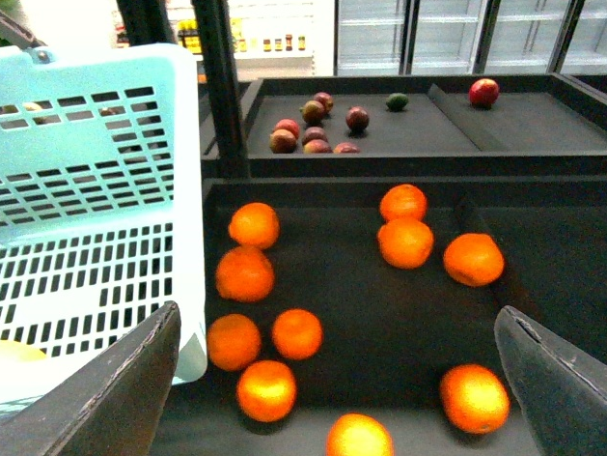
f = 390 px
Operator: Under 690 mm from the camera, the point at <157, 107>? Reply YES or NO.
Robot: YES
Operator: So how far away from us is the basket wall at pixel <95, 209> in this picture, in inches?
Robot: 18.3 in
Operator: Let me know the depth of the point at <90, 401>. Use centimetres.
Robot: 6.6 cm
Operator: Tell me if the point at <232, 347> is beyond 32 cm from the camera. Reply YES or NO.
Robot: YES
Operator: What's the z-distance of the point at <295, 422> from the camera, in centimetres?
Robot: 47.4 cm
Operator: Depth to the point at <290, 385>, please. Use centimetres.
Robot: 47.4 cm
